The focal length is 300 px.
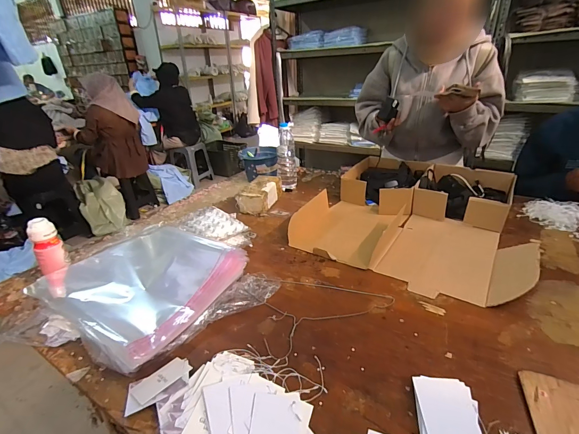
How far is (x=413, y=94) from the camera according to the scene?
3.628ft

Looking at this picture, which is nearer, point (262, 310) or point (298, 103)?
point (262, 310)

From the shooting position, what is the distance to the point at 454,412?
0.442m

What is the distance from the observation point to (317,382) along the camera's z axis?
1.681 ft

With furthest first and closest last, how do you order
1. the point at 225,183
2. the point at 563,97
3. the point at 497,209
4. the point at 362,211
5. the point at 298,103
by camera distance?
the point at 298,103 > the point at 563,97 > the point at 225,183 > the point at 362,211 > the point at 497,209

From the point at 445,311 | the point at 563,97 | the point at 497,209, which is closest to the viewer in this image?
the point at 445,311

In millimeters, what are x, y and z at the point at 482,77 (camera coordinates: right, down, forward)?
(658, -474, 1034)

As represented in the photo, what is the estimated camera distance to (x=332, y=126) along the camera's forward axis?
8.248 ft

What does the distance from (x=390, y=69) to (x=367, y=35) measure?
1552mm

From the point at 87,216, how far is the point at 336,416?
250.5 cm

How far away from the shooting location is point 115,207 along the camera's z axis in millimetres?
2446

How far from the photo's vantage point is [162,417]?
18.11 inches

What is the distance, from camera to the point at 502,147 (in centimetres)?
190.5

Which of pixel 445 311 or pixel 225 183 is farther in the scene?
pixel 225 183

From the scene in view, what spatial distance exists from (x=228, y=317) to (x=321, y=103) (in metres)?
2.144

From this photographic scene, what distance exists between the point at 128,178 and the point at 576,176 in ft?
9.021

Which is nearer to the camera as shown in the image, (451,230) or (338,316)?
(338,316)

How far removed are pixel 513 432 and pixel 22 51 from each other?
1214 millimetres

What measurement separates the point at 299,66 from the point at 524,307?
2.574 meters

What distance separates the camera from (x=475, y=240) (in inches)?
33.63

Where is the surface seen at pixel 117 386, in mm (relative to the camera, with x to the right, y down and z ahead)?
(-295, 292, 523)

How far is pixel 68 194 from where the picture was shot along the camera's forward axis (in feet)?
6.965

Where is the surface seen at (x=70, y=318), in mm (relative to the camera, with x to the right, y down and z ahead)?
(-451, 210, 625)
